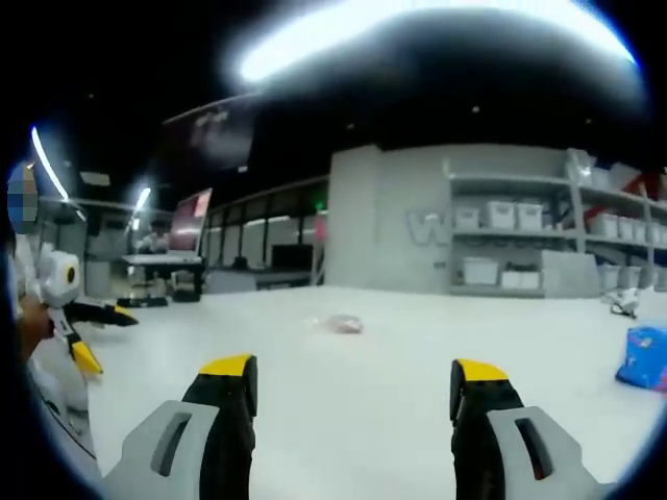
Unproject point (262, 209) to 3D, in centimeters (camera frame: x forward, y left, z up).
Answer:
(424.4, 178.7, 101.9)

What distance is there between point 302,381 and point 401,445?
0.14 metres

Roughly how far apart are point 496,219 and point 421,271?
3.826 ft

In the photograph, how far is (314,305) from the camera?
2.296 ft

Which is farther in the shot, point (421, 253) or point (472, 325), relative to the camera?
point (421, 253)

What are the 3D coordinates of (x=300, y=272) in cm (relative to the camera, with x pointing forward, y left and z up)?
(280.5, 61.7, -17.3)

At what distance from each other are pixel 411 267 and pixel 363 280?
631mm

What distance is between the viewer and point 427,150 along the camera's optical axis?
8.815 ft

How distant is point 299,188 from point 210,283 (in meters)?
2.38

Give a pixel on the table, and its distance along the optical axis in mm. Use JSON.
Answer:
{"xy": [395, 418], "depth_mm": 159}

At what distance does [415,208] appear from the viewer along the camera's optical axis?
2.73 m

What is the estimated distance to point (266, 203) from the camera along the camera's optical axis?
4223 millimetres

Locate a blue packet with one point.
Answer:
(645, 356)

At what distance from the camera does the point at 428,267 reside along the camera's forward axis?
2610 mm

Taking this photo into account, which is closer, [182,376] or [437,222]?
[182,376]

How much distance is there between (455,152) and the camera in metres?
2.52

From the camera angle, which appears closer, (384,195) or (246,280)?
(246,280)

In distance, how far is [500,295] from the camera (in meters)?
1.88

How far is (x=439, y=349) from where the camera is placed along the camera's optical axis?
33.0 cm
